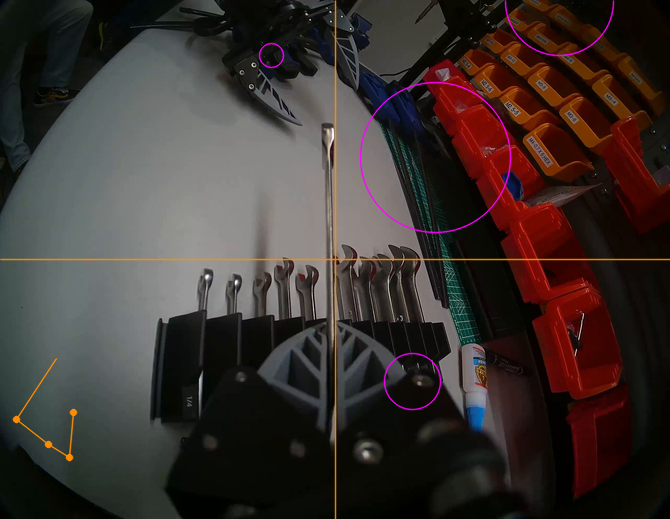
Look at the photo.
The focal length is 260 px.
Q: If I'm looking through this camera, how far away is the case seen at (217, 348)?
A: 12.8cm.
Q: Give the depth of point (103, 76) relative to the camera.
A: 17.4cm.
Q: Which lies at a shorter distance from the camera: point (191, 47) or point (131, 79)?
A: Point (131, 79).
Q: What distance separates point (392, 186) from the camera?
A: 38.2cm.
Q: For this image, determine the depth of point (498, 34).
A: 44.6cm.
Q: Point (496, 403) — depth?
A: 29.8cm.
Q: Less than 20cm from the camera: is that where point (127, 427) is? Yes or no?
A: Yes.
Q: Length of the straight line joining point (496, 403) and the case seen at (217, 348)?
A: 35.0cm.
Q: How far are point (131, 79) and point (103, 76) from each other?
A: 2.9cm.
